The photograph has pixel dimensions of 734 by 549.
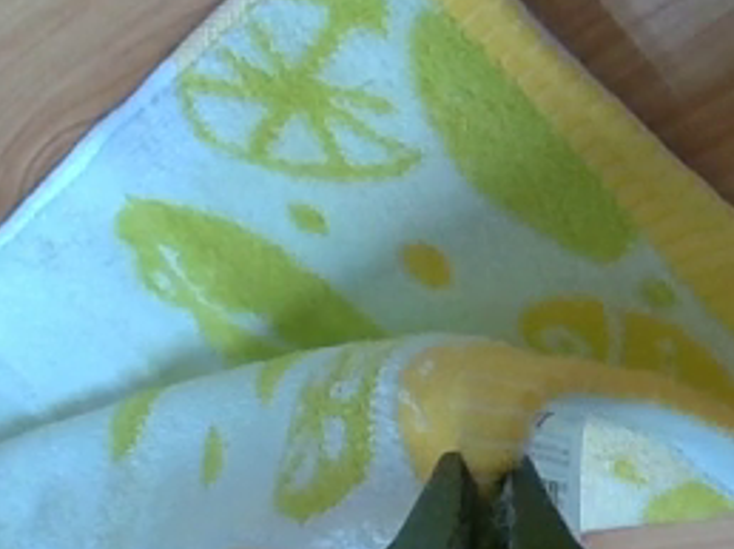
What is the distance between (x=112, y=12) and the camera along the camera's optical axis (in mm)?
223

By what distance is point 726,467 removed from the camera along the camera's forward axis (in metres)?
0.18

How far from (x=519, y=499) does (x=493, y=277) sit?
0.10m

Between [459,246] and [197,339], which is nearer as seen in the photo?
[459,246]

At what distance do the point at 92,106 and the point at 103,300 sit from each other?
6.4cm

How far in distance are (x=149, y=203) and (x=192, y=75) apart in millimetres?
46

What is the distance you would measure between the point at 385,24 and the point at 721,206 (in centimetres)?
6.2

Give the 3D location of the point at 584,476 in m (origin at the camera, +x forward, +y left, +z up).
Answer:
(0.216, -0.044, -0.040)

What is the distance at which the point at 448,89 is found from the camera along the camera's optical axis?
0.19 meters

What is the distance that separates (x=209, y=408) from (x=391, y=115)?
0.09 meters

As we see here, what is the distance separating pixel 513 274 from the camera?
0.21 meters

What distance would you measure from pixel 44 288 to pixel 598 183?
174 mm

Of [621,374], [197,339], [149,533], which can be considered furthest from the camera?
[197,339]

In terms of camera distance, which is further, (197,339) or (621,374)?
(197,339)

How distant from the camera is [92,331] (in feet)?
1.01

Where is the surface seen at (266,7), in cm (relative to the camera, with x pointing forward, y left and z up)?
(19.4, 1.7, 4.6)

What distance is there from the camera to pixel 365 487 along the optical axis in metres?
0.20

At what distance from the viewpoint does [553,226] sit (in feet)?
0.64

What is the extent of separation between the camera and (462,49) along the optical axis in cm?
17.9

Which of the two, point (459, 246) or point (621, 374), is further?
point (459, 246)

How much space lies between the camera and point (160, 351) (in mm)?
295

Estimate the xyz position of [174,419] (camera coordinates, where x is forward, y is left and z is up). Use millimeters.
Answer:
(258, 43, -33)

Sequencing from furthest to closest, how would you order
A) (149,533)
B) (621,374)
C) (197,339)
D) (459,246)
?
(197,339) → (149,533) → (459,246) → (621,374)
